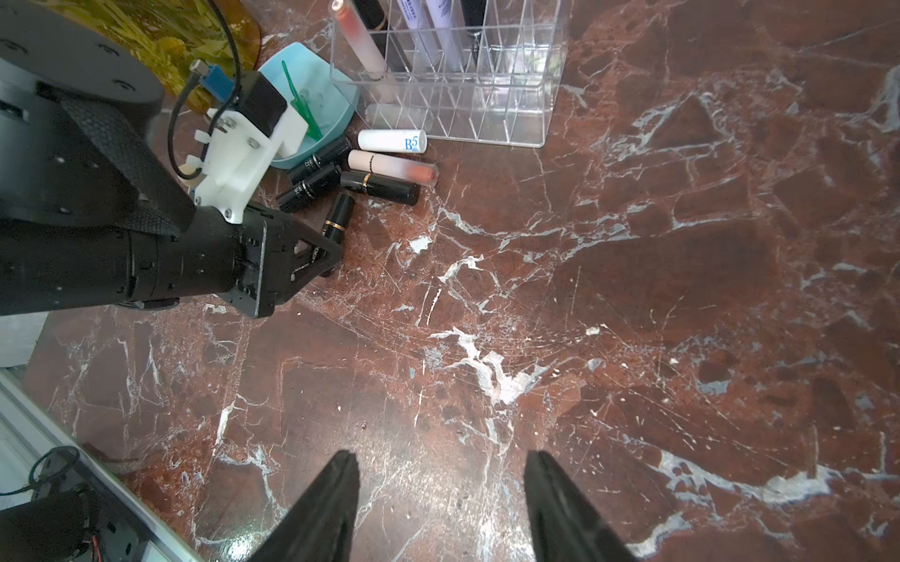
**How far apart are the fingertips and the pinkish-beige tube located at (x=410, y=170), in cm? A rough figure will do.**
25 cm

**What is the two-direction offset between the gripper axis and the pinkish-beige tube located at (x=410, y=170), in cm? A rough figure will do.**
left by 3 cm; up by 4 cm

